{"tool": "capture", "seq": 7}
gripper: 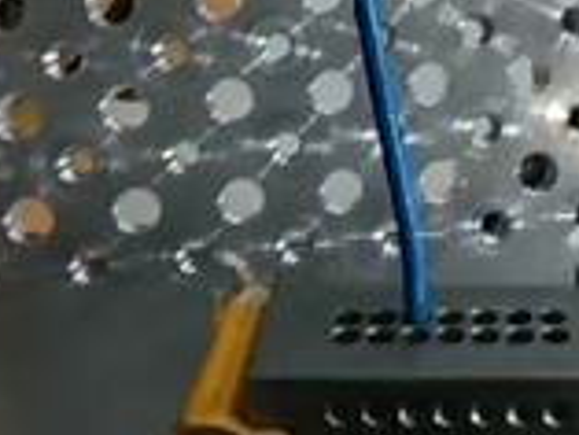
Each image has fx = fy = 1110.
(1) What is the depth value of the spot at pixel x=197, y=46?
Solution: 0.218 m.
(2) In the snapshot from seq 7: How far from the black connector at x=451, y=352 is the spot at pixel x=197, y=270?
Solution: 0.117 m.
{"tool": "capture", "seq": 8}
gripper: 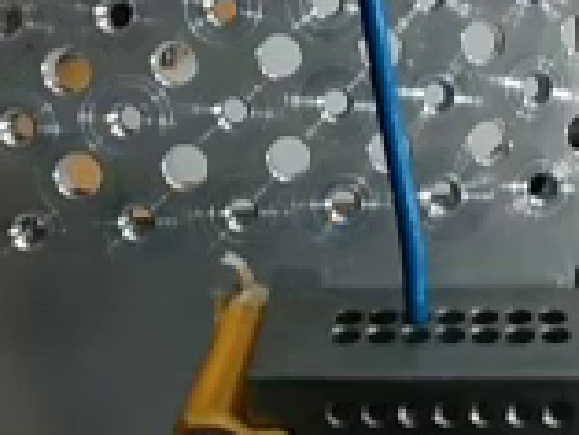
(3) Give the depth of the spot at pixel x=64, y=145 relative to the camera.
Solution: 0.219 m.
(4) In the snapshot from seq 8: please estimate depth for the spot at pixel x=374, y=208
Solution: 0.221 m.
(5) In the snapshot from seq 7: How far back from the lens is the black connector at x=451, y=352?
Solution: 0.112 m.
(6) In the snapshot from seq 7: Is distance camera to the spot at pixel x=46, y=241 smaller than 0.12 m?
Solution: Nope.
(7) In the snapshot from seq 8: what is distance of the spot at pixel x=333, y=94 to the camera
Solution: 0.219 m.
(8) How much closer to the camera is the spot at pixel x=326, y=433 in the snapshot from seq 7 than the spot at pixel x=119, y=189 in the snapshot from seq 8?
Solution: 0.108 m.
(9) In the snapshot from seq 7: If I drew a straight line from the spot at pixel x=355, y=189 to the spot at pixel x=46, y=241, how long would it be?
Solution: 0.060 m.
